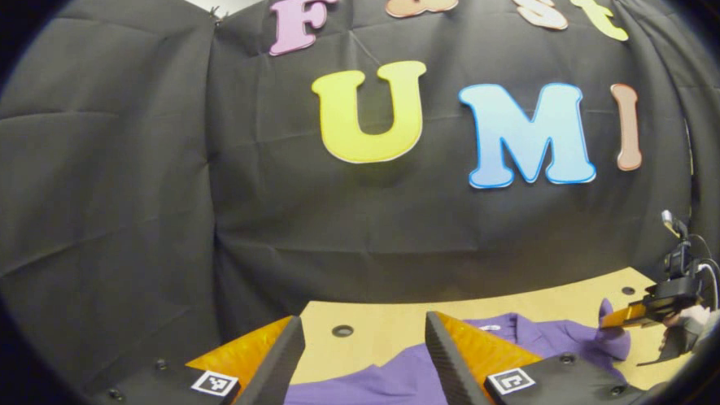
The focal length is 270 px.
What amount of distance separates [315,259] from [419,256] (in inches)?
12.94

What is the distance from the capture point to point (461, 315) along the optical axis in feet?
2.00

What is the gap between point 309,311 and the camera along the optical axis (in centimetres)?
74.8

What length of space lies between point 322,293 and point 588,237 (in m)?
0.90

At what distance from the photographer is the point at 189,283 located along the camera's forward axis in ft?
2.56

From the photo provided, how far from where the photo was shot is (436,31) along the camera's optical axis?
0.63m

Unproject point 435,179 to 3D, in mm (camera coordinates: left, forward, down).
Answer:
(-203, 676, -71)

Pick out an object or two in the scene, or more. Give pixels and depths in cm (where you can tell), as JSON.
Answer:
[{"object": "tabletop", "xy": [342, 330], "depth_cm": 63.8}, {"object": "shirt", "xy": [415, 398]}, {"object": "raised sleeve", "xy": [610, 337]}]

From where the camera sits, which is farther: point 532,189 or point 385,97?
point 385,97

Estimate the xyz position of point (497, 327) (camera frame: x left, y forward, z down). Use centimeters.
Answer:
(-33.1, 49.9, 34.6)

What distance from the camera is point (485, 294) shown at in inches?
26.60

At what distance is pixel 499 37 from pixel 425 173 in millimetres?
565

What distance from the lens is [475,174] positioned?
2.087ft

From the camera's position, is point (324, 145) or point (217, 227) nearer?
point (324, 145)

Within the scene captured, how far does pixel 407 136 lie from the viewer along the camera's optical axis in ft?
2.25

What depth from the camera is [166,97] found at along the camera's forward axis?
2.269 ft

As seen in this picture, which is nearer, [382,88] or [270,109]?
[382,88]

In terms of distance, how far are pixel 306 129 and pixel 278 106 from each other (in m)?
0.15
